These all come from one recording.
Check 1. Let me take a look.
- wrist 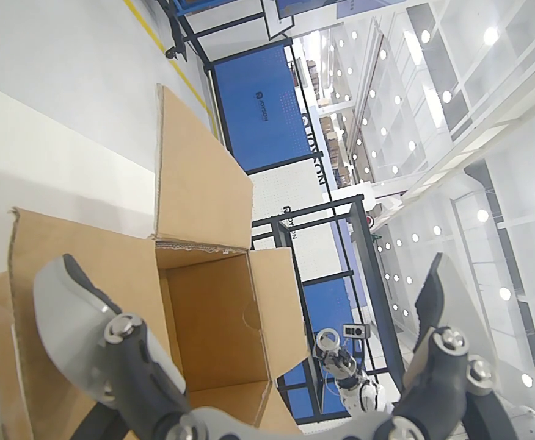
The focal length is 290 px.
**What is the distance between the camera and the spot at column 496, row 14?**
Approx. 12.0 ft.

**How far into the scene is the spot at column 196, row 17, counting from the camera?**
Approx. 10.0 ft.

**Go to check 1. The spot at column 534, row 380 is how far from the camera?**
Approx. 12.3 ft.

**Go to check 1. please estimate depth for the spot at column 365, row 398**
Approx. 2.1 ft.

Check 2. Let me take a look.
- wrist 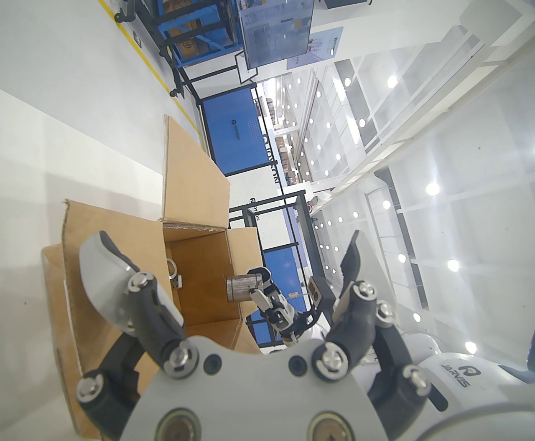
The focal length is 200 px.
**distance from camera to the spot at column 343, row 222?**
Approx. 19.4 ft.

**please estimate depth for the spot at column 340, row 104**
Approx. 15.3 ft.

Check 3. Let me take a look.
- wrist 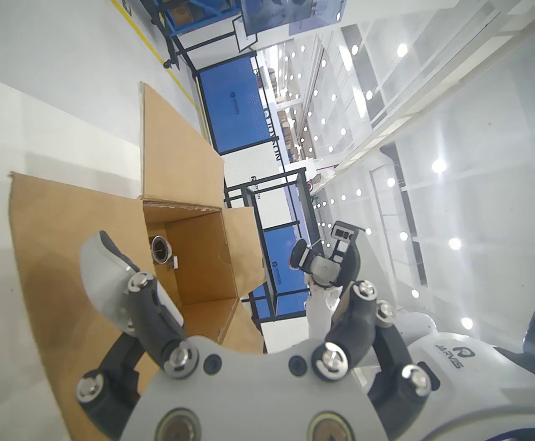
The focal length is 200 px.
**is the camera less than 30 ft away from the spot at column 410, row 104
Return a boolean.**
True

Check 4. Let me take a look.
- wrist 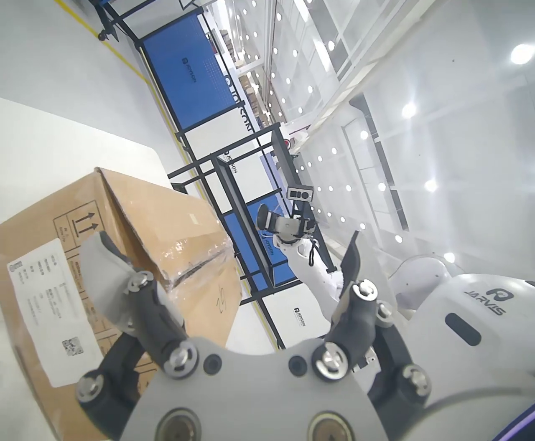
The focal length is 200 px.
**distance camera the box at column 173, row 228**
Approx. 0.8 ft.

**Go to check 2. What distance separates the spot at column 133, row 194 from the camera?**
Approx. 1.4 ft.

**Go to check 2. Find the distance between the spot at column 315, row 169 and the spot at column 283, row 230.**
Approx. 10.7 ft.

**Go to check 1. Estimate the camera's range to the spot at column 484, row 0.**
Approx. 12.0 ft.

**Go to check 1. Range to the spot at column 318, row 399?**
Approx. 3.6 ft.

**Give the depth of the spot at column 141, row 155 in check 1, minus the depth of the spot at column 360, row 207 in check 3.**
-12.1 ft.

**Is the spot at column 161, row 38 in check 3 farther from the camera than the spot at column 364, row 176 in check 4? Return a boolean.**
False

